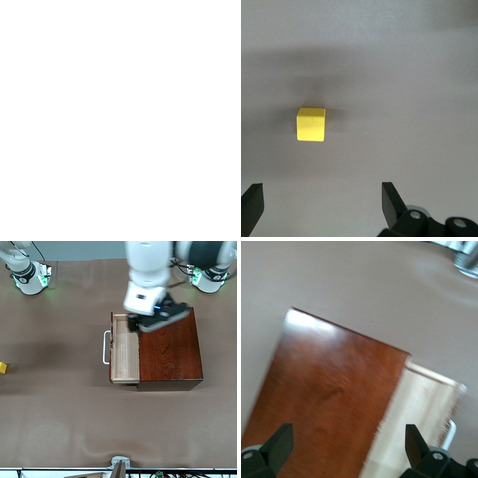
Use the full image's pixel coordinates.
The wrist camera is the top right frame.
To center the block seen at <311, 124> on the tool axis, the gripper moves 1.2 inches to the left and 0.6 inches up.
